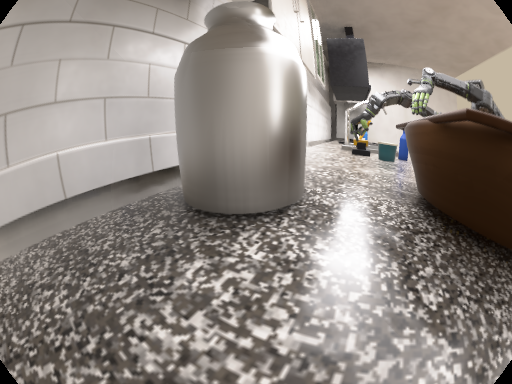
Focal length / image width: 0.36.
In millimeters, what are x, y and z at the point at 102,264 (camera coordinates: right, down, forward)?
(-133, 63, 111)

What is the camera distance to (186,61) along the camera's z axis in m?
0.166

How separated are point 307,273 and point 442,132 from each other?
0.222 metres

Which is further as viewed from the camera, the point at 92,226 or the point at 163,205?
the point at 163,205

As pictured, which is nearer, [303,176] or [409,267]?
[409,267]

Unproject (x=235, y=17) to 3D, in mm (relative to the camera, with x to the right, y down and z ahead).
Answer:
(-27, -233, 167)

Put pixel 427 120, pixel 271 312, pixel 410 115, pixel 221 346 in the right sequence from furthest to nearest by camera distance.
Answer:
1. pixel 410 115
2. pixel 427 120
3. pixel 271 312
4. pixel 221 346

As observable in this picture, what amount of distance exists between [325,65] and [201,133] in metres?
3.919

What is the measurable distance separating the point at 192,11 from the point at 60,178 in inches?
22.57

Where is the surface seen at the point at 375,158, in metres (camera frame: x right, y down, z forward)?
(0.585, -0.164, 0.762)

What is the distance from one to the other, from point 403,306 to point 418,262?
0.187ft

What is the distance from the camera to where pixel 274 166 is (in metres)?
0.197

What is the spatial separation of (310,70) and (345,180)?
1221mm

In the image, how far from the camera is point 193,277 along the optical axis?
114 millimetres

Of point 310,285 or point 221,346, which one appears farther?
point 310,285

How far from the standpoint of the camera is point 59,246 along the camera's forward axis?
0.385 feet

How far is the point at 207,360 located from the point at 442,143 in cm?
28.8

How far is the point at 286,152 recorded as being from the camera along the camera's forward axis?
20.0 cm

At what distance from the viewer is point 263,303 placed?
0.094m

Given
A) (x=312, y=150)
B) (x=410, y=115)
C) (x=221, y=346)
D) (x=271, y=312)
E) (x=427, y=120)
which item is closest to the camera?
(x=221, y=346)

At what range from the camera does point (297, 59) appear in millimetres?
182

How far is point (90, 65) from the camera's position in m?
0.192

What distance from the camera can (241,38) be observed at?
0.485 feet
